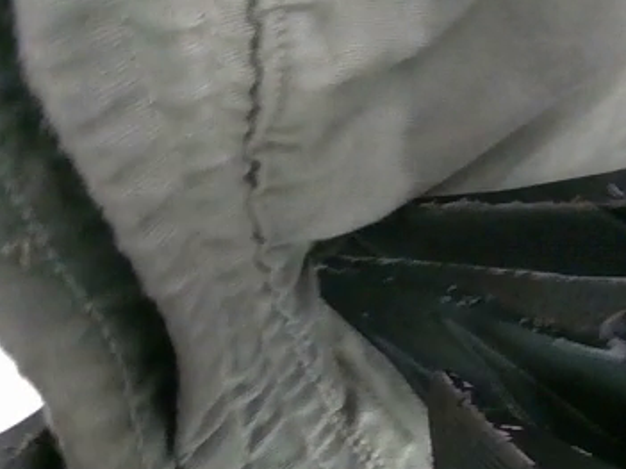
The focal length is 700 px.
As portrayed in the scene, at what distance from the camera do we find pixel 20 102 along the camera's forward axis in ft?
0.320

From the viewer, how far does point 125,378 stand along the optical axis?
11.1cm

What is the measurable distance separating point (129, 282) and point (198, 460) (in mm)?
36

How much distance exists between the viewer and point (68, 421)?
0.102 metres

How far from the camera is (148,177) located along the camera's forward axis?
107 mm

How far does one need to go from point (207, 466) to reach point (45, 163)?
0.201ft

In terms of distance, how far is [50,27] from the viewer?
91mm

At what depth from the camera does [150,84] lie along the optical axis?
0.335 feet

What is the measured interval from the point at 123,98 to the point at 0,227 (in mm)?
26

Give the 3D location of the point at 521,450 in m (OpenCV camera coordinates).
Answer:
(0.029, 0.030, 0.096)

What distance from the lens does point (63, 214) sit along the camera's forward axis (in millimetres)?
103

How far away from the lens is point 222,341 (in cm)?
12.3

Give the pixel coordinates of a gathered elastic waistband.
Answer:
[236,314]

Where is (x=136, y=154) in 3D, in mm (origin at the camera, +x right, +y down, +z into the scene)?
(-26, -12, 103)

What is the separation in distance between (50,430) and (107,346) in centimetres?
1.6
